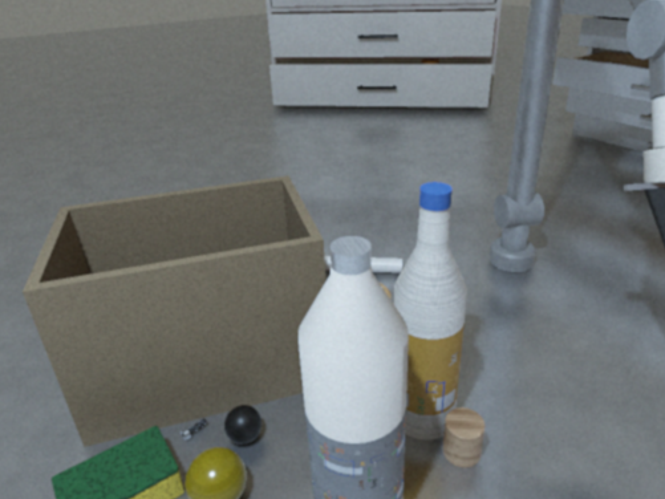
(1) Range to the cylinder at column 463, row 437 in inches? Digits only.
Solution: 21.4
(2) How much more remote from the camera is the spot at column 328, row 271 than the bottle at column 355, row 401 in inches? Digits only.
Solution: 20.8
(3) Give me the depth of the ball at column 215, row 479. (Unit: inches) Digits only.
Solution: 20.1
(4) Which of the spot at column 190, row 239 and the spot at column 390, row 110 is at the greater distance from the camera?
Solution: spot at column 390, row 110
